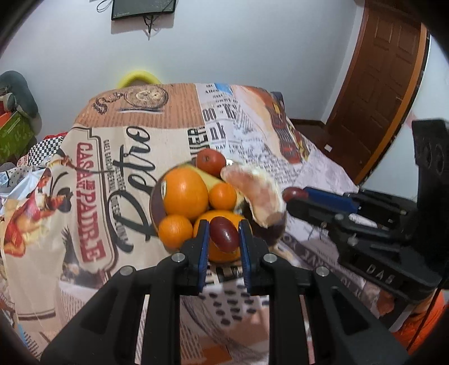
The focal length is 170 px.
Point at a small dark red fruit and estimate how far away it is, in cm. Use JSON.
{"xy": [223, 233], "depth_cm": 12.0}
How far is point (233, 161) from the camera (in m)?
0.318
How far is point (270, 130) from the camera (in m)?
0.404
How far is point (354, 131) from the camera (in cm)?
152.2
